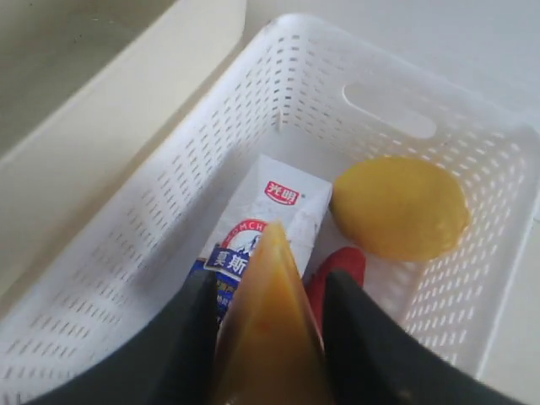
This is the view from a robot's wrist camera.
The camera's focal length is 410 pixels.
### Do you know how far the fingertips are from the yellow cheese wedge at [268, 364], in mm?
31 millimeters.

